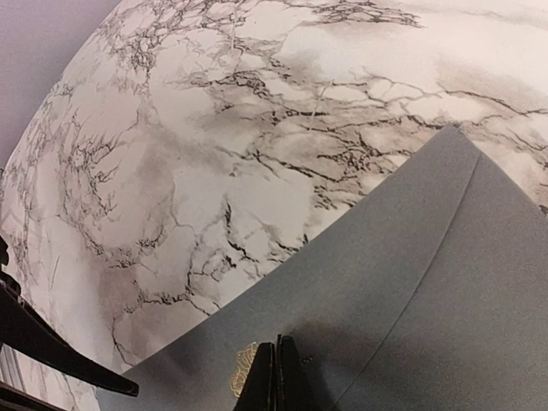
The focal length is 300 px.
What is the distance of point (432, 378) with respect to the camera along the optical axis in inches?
2.89

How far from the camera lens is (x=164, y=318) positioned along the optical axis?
0.126 metres

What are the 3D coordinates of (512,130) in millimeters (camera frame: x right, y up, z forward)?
(93, 29, 88)

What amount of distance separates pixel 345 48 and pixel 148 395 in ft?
0.650

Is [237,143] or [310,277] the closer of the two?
[310,277]

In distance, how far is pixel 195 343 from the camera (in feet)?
0.373

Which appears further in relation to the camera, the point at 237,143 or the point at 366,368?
the point at 237,143

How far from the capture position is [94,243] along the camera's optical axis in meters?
0.171

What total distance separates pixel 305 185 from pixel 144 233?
92mm

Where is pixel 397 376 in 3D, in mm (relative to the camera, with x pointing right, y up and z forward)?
(40, -54, 79)

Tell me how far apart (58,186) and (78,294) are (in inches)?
5.01

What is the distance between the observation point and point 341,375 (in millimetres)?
86

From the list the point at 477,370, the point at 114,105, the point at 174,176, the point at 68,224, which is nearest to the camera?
the point at 477,370

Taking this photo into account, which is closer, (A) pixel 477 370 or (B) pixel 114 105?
(A) pixel 477 370

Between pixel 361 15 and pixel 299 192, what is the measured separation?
0.111 meters

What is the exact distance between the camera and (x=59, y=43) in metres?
0.415

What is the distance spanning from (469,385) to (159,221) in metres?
0.154

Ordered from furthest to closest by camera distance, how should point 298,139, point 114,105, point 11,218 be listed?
point 11,218
point 114,105
point 298,139

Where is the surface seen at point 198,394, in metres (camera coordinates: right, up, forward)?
(-0.031, -0.078, 0.104)

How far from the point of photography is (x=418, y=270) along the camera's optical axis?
8.9 cm

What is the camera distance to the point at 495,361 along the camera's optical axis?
66 mm

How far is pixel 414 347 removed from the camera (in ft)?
0.262
